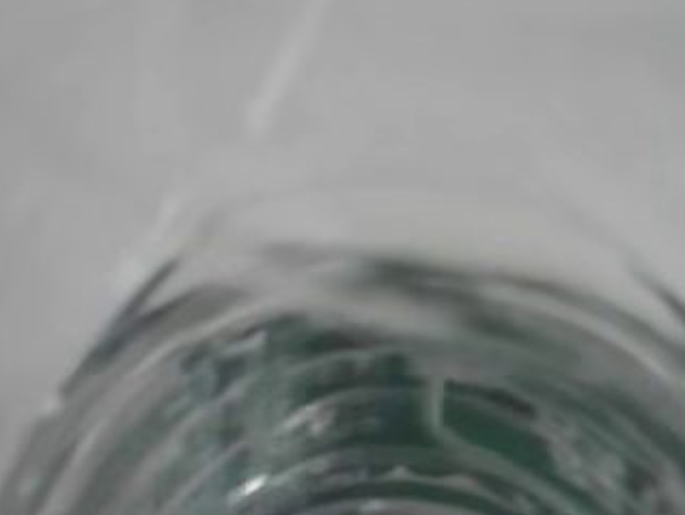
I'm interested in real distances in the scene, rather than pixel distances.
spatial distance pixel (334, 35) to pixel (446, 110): 4.2 cm
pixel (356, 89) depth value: 29.7 cm
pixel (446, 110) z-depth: 29.3 cm
